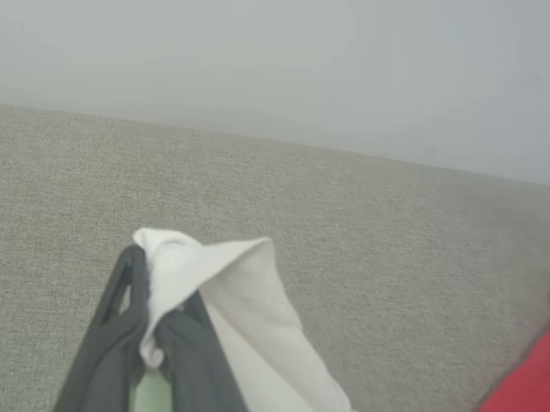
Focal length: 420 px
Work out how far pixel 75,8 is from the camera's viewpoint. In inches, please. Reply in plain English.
Pixel 75,8 is at a depth of 17 in.
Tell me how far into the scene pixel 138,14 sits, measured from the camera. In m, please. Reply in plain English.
In camera coordinates, pixel 138,14 has a depth of 0.46 m.
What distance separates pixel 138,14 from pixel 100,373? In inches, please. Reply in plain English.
Going straight from pixel 138,14 to pixel 100,373 covers 19 in.
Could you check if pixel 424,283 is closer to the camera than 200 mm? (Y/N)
N
